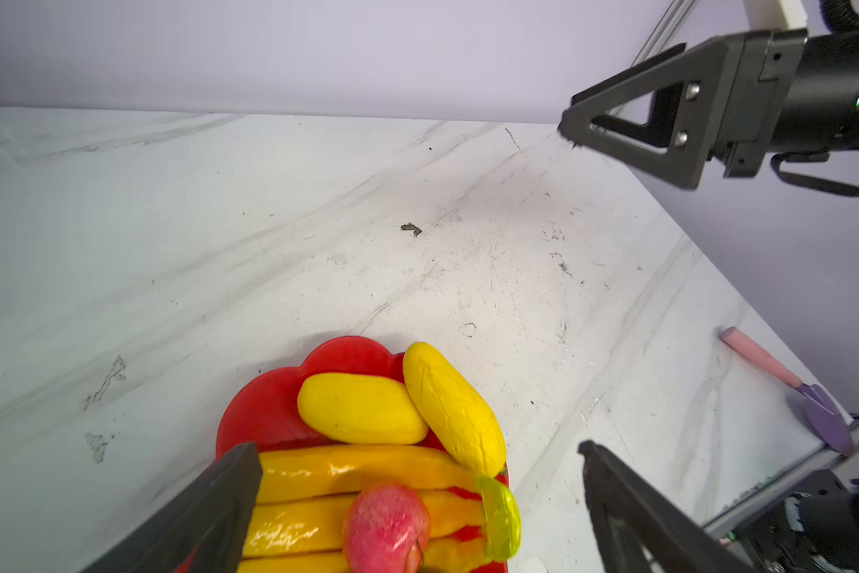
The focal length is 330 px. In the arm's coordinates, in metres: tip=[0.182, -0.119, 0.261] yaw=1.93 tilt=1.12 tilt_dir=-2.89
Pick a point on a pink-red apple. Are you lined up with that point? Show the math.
Pink-red apple: at (386, 525)
Going straight down, the gripper lands at: (370, 511)
Error right in the picture ≈ 0.011 m
Error up in the picture ≈ -0.007 m
Picture right, in the arm's axes = (cos(yaw), sin(yaw)) = (cos(1.93), sin(1.93)) = (-0.352, 0.936)
Picture up, in the arm's axes = (-sin(yaw), cos(yaw)) = (-0.936, -0.352)
Move = error right * picture right + error up * picture up = 0.011 * (-0.352, 0.936) + (-0.007) * (-0.936, -0.352) = (0.003, 0.013) m
Goal = tip + move = (0.182, -0.119) + (0.003, 0.013) = (0.185, -0.106) m
Distance to move = sqrt(0.003^2 + 0.013^2) = 0.013 m
Lined up (within 0.02 m)? 0.013 < 0.02, so yes
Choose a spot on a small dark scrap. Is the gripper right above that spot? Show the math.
Small dark scrap: at (411, 228)
Going straight down, the gripper lands at: (370, 511)
Error right in the picture ≈ 0.040 m
Error up in the picture ≈ 0.341 m
Picture right, in the arm's axes = (cos(yaw), sin(yaw)) = (cos(1.93), sin(1.93)) = (-0.352, 0.936)
Picture up, in the arm's axes = (-sin(yaw), cos(yaw)) = (-0.936, -0.352)
Move = error right * picture right + error up * picture up = 0.040 * (-0.352, 0.936) + 0.341 * (-0.936, -0.352) = (-0.333, -0.083) m
Goal = tip + move = (0.182, -0.119) + (-0.333, -0.083) = (-0.151, -0.202) m
Distance to move = sqrt((-0.333)^2 + (-0.083)^2) = 0.343 m
Lined up (within 0.02 m)? 0.343 >= 0.02, so no
